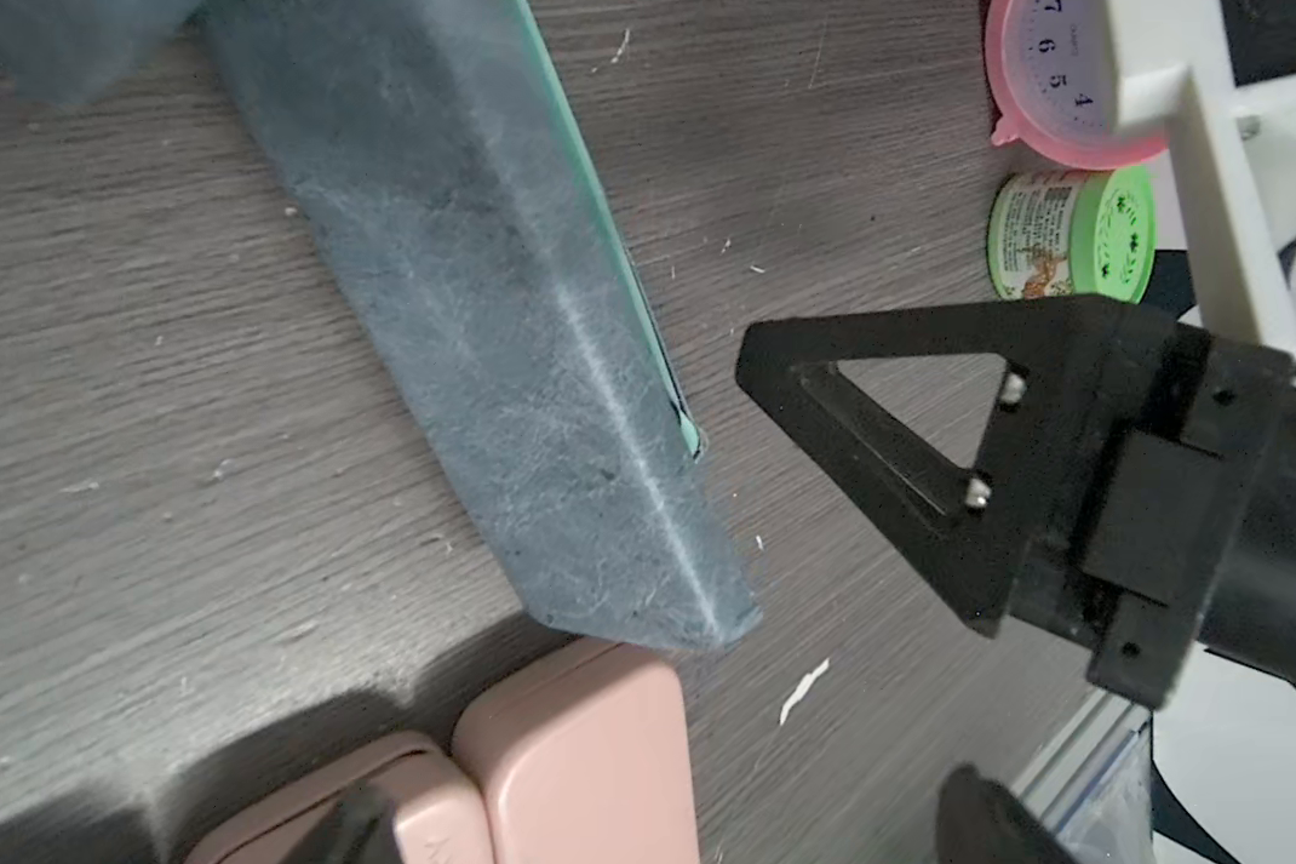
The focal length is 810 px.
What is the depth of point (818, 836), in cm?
36.2
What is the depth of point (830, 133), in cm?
32.0
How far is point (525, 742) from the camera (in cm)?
22.1
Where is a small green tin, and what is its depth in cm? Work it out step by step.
Position in the image: (1076, 234)
Edge pixels: (985, 235), (1154, 235)
Apparent size = 1154 - 985 = 169 px
True size ~ 8.0 cm
Distance from the camera = focal length * true size / apparent size = 810 * 8.0 / 169 = 38.3 cm
